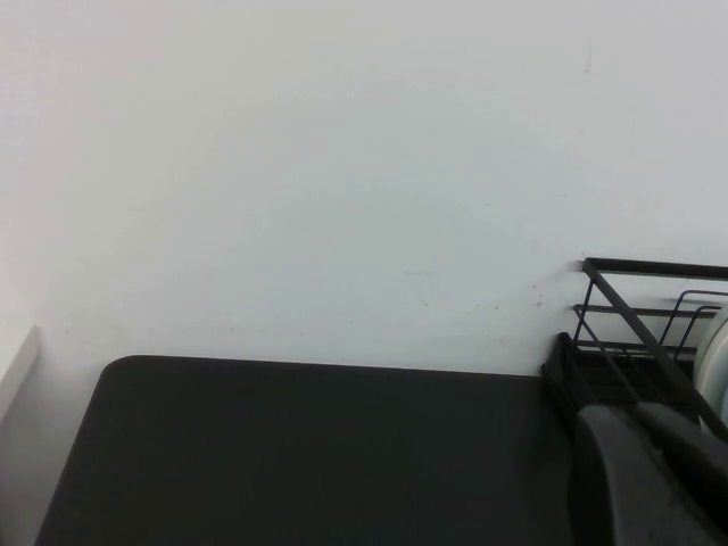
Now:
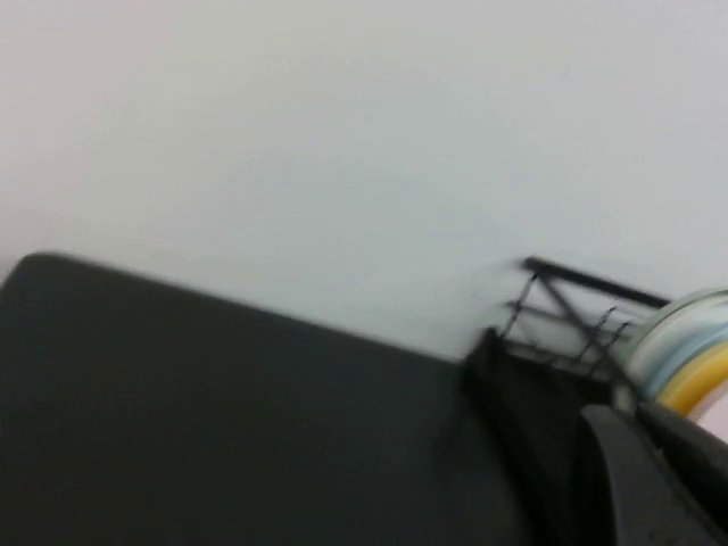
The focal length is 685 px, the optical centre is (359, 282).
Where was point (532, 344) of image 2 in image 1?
[606, 341]
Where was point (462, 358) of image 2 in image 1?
[538, 369]
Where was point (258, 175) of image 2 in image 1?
[297, 244]
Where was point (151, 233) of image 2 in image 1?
[212, 317]
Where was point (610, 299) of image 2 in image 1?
[681, 281]
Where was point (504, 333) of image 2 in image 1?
[576, 336]
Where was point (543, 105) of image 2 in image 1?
[564, 111]
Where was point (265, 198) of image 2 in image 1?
[308, 263]
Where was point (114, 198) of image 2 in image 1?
[171, 294]
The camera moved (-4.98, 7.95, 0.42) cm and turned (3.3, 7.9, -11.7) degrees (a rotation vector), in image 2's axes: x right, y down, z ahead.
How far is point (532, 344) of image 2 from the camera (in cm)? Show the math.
Same point in image 1: (606, 341)
Lens distortion: small
Corrected for the turn = (606, 341) rotated by (-3.3, -7.9, 11.7) degrees = (486, 416)
Parallax in y = 416 - 344 = 72 px
Pixels from centre = 416 - 282 = 134 px
Depth = (focal length × move down - pixels from centre × move ahead) / parallax = (685 × 7.95 - 134 × 0.42) / 72 = (5445.75 - 56.28) / 72 = 5389.47 / 72 = 74.9 cm
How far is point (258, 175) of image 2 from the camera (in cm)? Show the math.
Same point in image 1: (297, 244)
Lens distortion: small
Corrected for the turn = (297, 244) rotated by (-3.3, -7.9, 11.7) degrees = (206, 261)
Parallax in y = 261 - 175 = 86 px
Pixels from centre = 261 - 282 = -21 px
Depth = (focal length × move down - pixels from centre × move ahead) / parallax = (685 × 7.95 - (-21) × 0.42) / 86 = (5445.75 - (-8.82)) / 86 = 5454.57 / 86 = 63.4 cm
